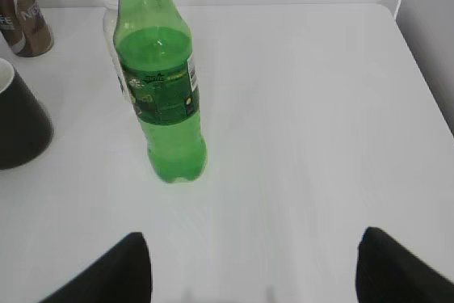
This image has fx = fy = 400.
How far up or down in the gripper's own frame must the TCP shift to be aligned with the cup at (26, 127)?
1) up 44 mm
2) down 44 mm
2
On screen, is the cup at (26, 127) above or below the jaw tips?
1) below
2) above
2
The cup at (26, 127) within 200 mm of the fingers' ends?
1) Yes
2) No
2
